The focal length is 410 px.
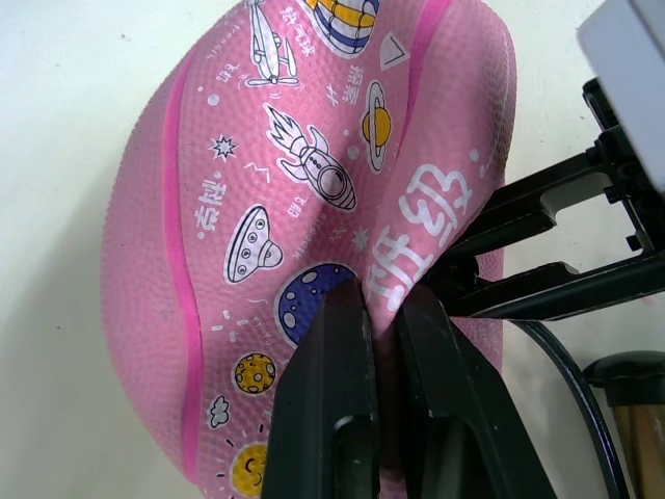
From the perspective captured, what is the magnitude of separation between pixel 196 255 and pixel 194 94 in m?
0.04

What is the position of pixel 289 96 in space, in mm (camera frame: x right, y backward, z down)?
(-13, -115, -43)

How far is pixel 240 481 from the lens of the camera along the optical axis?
9.1 centimetres

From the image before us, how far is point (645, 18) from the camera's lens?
0.07m

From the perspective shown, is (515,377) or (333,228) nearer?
(333,228)

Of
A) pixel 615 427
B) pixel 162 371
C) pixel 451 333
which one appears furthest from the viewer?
pixel 615 427

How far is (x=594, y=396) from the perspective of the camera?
0.19 meters

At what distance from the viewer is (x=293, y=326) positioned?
4.04 inches

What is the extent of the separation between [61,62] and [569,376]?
1.159 feet

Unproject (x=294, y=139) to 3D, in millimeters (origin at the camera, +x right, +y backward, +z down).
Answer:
(-11, -113, -30)

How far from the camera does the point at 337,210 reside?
0.368 feet

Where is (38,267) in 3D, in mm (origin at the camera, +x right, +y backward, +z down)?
(-155, -210, 10)

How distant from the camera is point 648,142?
0.239ft

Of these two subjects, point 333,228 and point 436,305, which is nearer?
point 436,305

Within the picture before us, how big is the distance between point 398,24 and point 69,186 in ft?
0.69

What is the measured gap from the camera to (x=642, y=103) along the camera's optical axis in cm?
7.2

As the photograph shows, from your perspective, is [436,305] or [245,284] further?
[245,284]

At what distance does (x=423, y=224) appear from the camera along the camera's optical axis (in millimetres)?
73

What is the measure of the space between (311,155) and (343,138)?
0.01 metres

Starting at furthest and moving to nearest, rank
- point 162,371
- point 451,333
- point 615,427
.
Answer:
point 615,427 > point 162,371 > point 451,333

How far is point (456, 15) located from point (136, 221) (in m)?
0.09

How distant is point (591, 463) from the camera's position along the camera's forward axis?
18.3 cm
